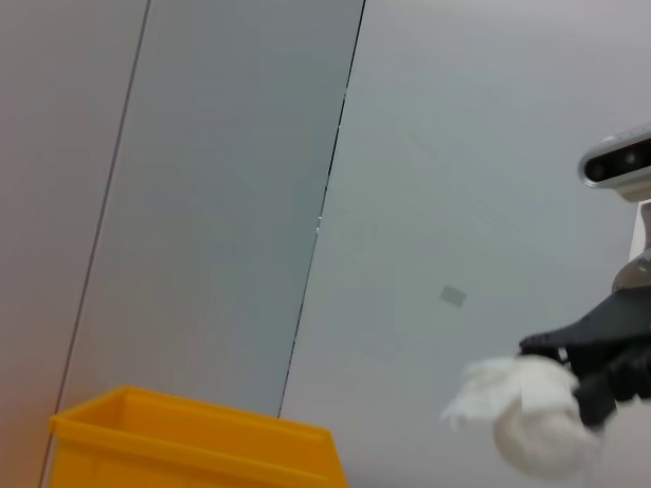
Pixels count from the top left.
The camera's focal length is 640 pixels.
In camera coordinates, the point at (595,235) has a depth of 821 mm.
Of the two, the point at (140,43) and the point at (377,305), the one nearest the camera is the point at (140,43).
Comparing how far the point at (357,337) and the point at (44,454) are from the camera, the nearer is the point at (44,454).
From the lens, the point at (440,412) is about 837 mm away.
